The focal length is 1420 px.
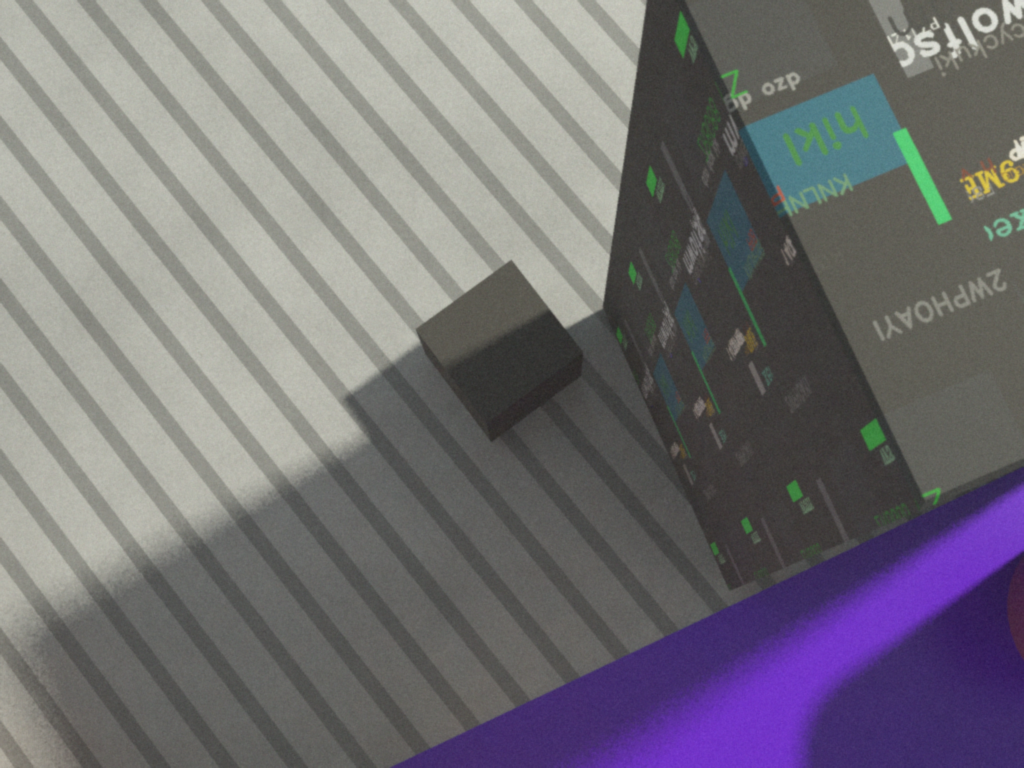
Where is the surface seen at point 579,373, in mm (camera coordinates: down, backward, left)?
(-2, -331, -16)

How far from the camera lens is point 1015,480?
327 mm

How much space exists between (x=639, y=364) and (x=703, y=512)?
36 millimetres

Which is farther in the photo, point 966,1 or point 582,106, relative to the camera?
point 582,106

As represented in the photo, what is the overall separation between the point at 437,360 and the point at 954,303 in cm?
16.8

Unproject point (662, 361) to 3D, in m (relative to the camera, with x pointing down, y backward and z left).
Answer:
(-0.004, -0.284, -0.030)

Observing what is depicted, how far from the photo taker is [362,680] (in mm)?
323

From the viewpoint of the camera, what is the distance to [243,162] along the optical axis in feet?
1.142

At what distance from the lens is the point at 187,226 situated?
0.345m

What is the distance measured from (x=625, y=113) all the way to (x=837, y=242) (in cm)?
19.3

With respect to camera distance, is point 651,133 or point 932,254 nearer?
point 932,254

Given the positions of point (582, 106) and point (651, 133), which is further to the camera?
point (582, 106)

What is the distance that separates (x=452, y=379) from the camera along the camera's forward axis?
0.311 metres

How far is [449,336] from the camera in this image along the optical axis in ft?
1.021

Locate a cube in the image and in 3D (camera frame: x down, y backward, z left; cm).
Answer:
(501, 350), at (-0.7, -31.0, 0.2)

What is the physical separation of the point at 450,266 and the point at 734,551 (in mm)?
100

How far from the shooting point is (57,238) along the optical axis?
34.5 centimetres

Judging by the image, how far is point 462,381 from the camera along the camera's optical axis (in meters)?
0.309
